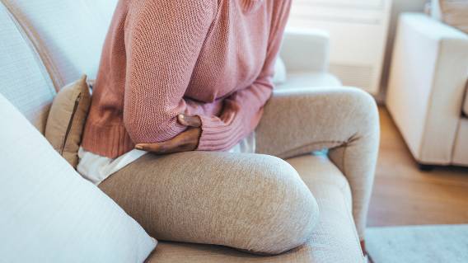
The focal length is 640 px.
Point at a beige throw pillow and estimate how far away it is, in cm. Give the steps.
Pixel: (68, 119)
Opposite edges: (62, 156), (82, 76)
Size in pixels = √((82 − 62)² + (156 − 76)²) = 82 px
True size ≈ 22.0 cm
Depth = focal length × true size / size in pixels = 640 × 22.0 / 82 = 171.7 cm
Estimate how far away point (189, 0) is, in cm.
149.8
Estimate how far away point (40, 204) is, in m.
1.26
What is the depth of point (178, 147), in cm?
162.4
